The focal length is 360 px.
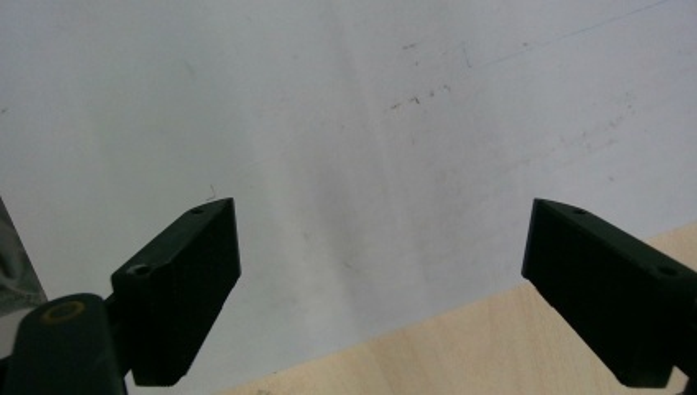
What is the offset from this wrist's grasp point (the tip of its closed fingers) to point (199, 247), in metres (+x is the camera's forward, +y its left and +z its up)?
(-0.033, 0.042, -0.003)

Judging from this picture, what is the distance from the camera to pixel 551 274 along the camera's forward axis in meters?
0.090

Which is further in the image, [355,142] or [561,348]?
[561,348]

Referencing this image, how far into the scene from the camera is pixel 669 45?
193mm

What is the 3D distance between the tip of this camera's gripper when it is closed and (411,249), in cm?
9.1

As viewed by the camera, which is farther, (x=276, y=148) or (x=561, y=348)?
(x=561, y=348)

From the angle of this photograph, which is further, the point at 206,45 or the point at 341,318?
the point at 341,318

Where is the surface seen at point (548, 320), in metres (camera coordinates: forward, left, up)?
(0.211, -0.120, -0.072)

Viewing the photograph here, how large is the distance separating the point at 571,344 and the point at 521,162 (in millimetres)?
117

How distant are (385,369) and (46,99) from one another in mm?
231

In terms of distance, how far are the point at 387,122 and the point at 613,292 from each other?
135 mm

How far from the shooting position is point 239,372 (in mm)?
199

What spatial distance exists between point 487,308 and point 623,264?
0.151 m

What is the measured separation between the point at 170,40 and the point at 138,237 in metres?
0.103

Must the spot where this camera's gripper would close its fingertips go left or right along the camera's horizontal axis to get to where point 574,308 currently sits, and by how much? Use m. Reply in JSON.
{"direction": "right", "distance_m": 0.044}

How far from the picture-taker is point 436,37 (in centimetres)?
18.5

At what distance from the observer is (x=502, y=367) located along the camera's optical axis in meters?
0.213

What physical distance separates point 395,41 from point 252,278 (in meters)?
0.146

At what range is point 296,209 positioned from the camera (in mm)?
191

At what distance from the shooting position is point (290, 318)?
197mm

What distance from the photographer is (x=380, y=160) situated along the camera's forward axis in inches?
7.50

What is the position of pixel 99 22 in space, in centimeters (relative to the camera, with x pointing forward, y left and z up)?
(17.5, 12.2, 8.7)

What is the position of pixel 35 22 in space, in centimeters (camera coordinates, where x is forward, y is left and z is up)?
(17.3, 15.2, 8.6)

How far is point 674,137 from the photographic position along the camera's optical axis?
19.9 cm

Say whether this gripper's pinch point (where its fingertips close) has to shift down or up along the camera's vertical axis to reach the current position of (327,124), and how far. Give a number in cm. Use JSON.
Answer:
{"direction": "up", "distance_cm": 4.7}
